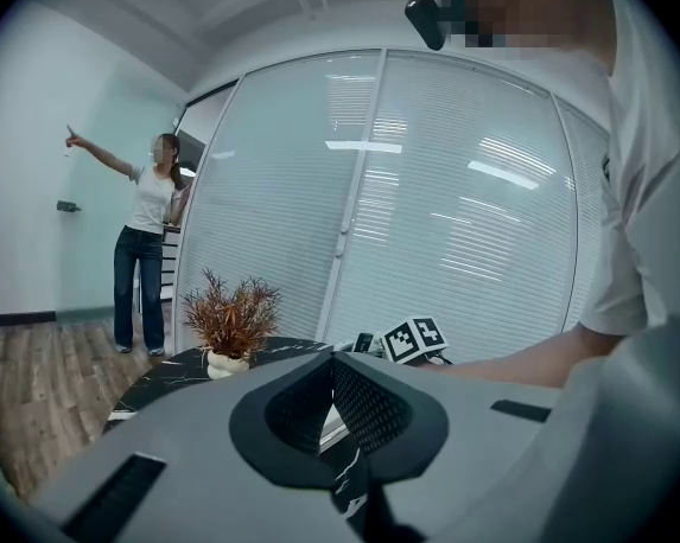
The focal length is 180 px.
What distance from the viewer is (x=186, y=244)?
3.197 ft

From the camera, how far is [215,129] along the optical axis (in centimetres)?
91.8

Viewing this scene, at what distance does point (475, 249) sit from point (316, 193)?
27.13 inches

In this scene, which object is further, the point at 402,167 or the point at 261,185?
the point at 261,185

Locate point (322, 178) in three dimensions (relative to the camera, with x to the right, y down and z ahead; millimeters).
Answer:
(-76, -415, 738)

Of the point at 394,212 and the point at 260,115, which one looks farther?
the point at 260,115

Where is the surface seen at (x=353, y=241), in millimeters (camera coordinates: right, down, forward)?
(53, -121, 710)

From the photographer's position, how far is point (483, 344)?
0.58m

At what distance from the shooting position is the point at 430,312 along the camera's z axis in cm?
64.0

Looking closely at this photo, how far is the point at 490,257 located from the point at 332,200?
0.68 m

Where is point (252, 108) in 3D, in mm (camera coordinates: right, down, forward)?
(-562, -1074, 845)

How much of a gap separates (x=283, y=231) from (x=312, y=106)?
71.7 centimetres

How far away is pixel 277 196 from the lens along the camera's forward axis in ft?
2.60

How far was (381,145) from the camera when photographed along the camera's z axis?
67.3cm

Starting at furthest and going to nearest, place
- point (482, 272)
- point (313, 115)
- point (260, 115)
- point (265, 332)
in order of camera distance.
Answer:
point (260, 115) → point (313, 115) → point (482, 272) → point (265, 332)

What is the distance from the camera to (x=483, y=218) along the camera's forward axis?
23.07 inches

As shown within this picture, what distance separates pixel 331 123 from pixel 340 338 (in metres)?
1.00

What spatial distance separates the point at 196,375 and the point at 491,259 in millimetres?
1024

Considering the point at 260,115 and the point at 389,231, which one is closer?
the point at 389,231

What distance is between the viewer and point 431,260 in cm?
64.0

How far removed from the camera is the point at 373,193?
688 millimetres

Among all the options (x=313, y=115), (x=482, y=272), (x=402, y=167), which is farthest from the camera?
(x=313, y=115)

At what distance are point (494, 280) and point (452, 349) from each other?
1.022 feet
